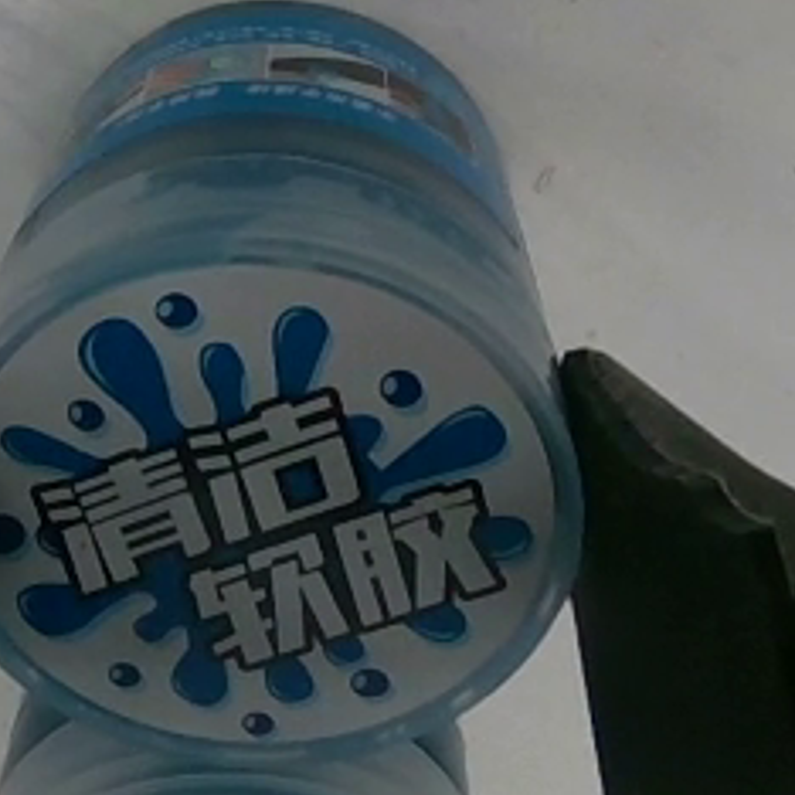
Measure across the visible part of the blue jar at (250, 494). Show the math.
Real size: about 8.7 cm
Opposite edges: (156, 35), (305, 757)
Size in pixels = sqrt((305 - 156)^2 + (757 - 35)^2) = 737 px
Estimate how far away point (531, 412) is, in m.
0.12
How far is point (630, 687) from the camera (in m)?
0.11
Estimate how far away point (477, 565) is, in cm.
12.9
